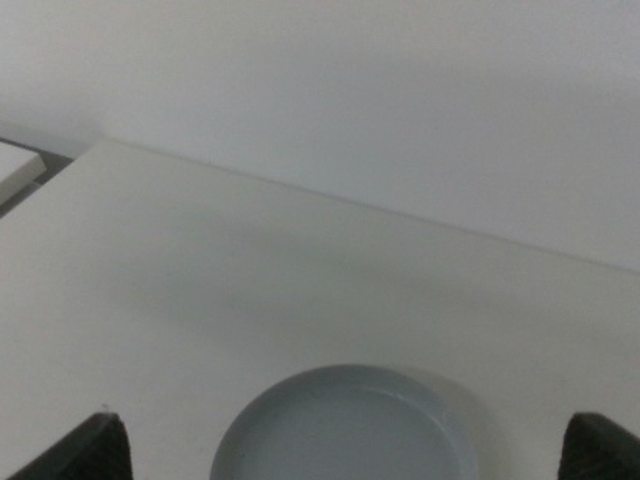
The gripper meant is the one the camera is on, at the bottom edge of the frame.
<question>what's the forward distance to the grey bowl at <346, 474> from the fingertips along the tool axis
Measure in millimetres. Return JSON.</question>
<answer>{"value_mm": 330}</answer>
